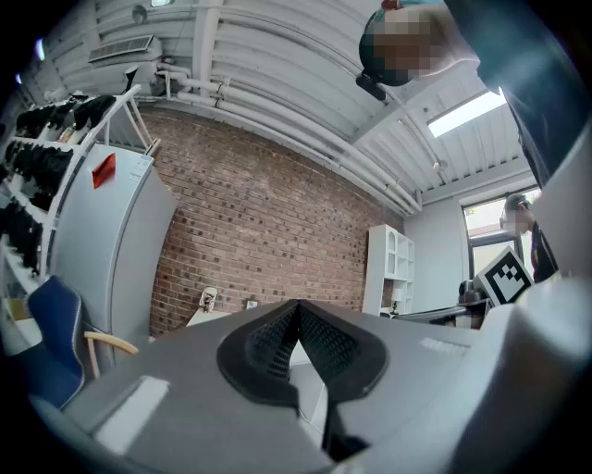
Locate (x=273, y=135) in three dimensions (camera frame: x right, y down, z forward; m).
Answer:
(-0.255, -1.090, 1.347)

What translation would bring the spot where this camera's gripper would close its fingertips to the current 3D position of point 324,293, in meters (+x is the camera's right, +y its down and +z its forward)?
(0.278, 0.561, 1.265)

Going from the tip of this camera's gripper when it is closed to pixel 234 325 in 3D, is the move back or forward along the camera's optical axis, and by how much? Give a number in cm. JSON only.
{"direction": "back", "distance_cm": 4.1}

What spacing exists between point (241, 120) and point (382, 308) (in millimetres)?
2791

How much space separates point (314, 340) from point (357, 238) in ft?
5.916

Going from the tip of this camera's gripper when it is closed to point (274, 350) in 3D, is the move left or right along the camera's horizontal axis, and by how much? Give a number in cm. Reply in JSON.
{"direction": "left", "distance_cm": 2.2}

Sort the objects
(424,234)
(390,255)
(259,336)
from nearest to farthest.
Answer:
(259,336) < (390,255) < (424,234)

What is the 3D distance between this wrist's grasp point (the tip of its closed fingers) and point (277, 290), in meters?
1.166

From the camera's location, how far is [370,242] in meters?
1.704

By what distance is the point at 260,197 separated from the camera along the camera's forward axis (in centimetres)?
123.9

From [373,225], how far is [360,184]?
628 millimetres

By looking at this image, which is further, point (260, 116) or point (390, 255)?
point (390, 255)

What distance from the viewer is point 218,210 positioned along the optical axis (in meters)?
1.063

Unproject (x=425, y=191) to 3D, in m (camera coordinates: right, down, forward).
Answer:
(2.445, -0.829, 2.054)

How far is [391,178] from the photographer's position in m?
1.589

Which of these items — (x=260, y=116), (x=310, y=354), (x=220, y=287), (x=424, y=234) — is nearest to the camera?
(x=310, y=354)

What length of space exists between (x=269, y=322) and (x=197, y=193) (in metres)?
1.288

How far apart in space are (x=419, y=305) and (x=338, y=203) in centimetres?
219.0

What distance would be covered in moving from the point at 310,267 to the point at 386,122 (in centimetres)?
166.6

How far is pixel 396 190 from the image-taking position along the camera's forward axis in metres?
1.851

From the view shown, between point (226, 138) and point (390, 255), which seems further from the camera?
point (390, 255)

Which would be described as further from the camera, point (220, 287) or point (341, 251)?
point (341, 251)

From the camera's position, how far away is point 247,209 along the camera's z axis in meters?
1.171

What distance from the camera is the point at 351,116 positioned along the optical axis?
4.084ft

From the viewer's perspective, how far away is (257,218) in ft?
3.939

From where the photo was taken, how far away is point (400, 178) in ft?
6.380

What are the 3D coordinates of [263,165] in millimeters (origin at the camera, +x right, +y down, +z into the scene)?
(-333, -694, 1300)
